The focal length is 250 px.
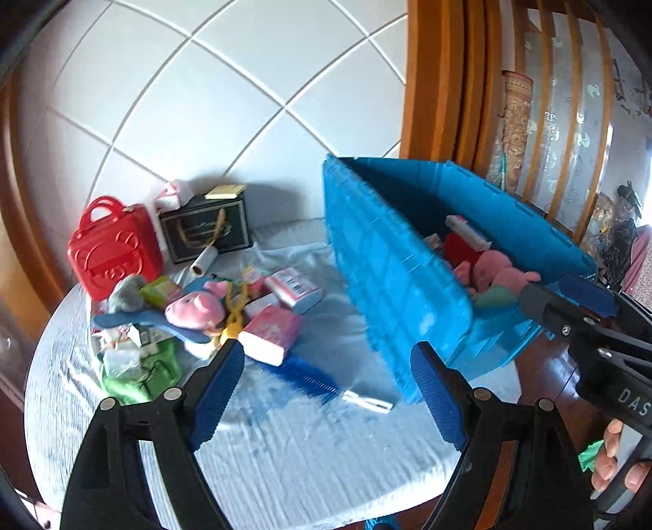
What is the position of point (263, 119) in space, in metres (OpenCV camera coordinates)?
(-0.199, -0.502, 0.673)

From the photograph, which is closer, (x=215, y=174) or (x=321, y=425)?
(x=321, y=425)

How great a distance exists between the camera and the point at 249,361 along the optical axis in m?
0.477

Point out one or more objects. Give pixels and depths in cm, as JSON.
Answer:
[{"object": "red moulded plastic bag", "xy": [110, 249], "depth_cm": 49.9}, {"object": "white roll", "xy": [204, 261], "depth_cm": 68.1}, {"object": "pink packet", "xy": [271, 334], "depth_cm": 44.2}, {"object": "black gift bag", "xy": [208, 228], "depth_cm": 69.9}, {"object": "pink plush pig", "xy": [196, 310], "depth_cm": 43.6}, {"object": "table", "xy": [285, 449], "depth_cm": 34.2}]

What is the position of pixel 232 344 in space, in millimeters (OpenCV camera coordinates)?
(-42, 31, 105)

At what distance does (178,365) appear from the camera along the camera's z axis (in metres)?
0.440

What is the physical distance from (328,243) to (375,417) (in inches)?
21.60

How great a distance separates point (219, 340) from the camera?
47.9 centimetres

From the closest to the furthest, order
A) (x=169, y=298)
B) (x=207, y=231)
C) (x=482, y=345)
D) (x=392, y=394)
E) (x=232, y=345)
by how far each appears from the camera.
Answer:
(x=232, y=345) → (x=482, y=345) → (x=392, y=394) → (x=169, y=298) → (x=207, y=231)

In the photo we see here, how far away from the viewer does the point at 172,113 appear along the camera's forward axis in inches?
21.41

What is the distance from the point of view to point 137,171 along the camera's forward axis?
1.962ft

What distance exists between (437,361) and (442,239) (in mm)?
740

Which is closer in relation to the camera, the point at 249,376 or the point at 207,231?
the point at 249,376

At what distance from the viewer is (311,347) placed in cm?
50.9

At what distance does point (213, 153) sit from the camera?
68.1 centimetres

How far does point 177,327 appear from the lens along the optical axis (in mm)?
439

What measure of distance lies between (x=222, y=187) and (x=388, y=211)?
0.623 metres

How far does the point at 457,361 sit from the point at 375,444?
0.235 m
